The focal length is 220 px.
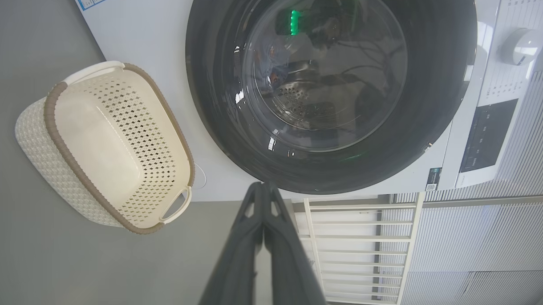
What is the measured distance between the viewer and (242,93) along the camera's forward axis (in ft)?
1.411

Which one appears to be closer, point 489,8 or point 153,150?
point 489,8

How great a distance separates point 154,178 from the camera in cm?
52.3

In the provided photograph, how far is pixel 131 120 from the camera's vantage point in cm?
47.8

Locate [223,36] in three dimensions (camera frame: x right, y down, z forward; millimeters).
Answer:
(-82, -196, 364)

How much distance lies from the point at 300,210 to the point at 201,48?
1.611m

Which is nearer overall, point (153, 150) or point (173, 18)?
point (173, 18)

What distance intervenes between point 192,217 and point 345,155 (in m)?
0.526

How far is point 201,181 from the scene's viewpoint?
1.938 feet

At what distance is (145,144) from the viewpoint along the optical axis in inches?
19.94

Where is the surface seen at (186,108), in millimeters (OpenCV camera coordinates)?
(-187, -96, 476)

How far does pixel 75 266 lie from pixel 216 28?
47.9cm

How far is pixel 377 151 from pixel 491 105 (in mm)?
204

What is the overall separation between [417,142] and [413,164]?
78 mm

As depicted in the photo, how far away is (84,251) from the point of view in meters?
0.388

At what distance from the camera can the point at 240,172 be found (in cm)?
54.7

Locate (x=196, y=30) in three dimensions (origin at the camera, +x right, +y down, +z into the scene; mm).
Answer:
(-124, -203, 356)

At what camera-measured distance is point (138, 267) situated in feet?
1.618

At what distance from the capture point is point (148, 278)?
519 mm

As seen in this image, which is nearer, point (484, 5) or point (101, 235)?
point (484, 5)

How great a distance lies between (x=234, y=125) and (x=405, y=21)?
330 millimetres
